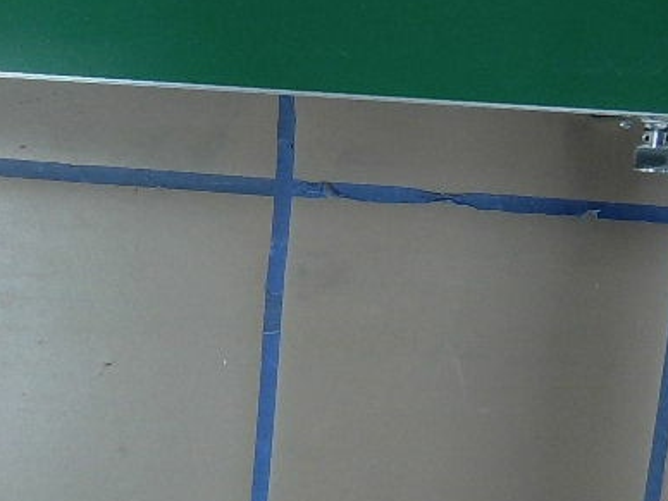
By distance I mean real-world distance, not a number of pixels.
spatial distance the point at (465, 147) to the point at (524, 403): 6.2 inches
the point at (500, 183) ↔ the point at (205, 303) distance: 7.2 inches
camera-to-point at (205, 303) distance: 18.1 inches
